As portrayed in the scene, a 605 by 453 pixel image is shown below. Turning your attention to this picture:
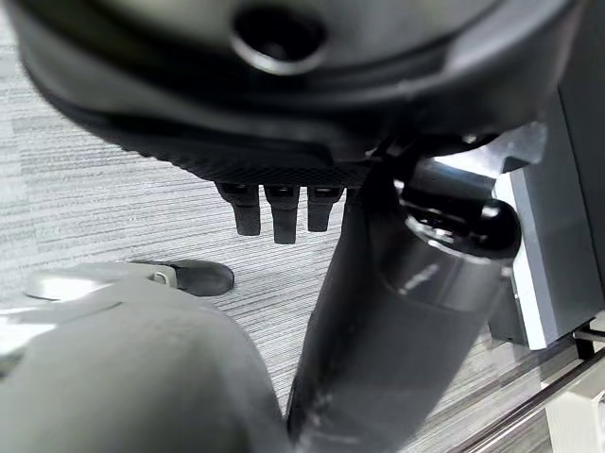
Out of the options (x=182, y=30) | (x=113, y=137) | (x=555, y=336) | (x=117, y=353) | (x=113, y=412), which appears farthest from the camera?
(x=555, y=336)

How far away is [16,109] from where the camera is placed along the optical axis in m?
0.494

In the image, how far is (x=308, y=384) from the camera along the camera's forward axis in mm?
86

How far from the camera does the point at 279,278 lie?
0.660m

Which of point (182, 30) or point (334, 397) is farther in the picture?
point (334, 397)

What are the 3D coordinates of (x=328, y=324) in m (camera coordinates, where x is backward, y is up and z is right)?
(-0.076, -0.023, 0.003)

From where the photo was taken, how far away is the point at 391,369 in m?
0.069

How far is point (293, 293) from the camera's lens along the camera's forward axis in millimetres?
670

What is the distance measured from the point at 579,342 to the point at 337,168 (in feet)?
4.180

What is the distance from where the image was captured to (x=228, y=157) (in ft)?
0.218

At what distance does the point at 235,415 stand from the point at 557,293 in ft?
2.966

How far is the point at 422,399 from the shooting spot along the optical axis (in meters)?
0.072

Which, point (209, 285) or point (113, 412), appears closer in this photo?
point (113, 412)

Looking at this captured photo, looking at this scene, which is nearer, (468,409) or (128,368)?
(128,368)

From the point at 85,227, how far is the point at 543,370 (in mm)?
1287

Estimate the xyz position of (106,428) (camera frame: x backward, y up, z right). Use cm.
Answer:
(-9.5, -6.4, -7.0)

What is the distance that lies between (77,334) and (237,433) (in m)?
0.085

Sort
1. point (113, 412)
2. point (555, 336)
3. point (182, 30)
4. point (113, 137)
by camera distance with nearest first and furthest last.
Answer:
point (182, 30) < point (113, 137) < point (113, 412) < point (555, 336)

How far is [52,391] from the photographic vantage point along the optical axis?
10.2 cm

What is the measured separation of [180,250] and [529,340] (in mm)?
818

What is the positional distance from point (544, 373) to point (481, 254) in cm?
119.2

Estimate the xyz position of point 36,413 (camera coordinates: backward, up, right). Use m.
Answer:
(-0.094, -0.059, -0.093)

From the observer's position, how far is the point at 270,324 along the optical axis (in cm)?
64.5
